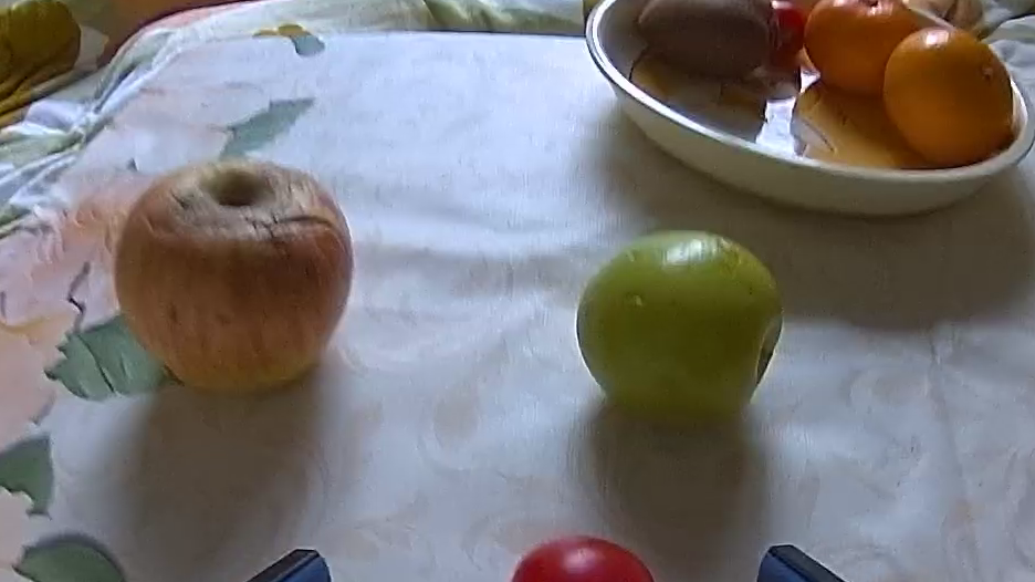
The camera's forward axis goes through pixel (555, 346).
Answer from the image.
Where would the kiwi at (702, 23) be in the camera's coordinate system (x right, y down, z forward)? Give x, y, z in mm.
(68, -152, 330)

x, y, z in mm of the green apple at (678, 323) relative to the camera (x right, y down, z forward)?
(33, -13, 202)

